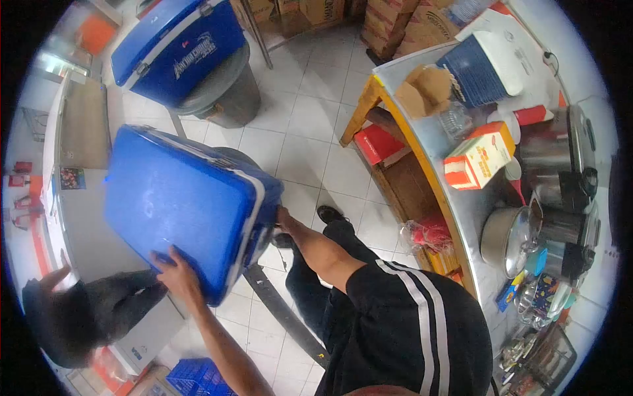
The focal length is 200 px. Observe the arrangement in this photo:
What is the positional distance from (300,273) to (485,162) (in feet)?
2.277

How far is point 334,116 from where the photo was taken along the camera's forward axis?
49.50 inches

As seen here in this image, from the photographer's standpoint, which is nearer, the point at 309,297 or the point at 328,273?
the point at 328,273

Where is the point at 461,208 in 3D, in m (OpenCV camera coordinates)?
(0.434, 0.024, 0.480)

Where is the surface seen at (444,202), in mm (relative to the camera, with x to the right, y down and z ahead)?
(387, 6, 511)

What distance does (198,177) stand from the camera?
0.347m

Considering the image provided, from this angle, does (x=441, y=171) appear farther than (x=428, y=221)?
No

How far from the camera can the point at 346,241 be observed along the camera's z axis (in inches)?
26.97

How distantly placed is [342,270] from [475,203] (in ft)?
1.490

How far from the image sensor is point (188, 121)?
4.003 feet

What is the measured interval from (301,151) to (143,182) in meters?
1.005

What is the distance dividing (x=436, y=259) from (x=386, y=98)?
0.952m

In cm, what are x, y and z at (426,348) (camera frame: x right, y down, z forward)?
(10.3, 13.5, 12.7)

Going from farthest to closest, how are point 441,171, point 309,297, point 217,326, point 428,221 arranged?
1. point 428,221
2. point 309,297
3. point 441,171
4. point 217,326

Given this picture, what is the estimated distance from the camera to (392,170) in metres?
1.071

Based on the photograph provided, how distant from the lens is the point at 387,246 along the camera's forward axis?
1276 mm

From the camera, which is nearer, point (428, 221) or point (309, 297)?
point (309, 297)

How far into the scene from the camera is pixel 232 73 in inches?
27.46

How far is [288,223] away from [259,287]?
94.2cm

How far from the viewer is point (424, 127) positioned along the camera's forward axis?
47.0 cm

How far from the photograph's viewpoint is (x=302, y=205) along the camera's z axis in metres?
1.266

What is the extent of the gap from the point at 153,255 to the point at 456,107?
2.947 ft

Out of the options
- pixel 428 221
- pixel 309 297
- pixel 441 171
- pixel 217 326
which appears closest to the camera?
pixel 217 326
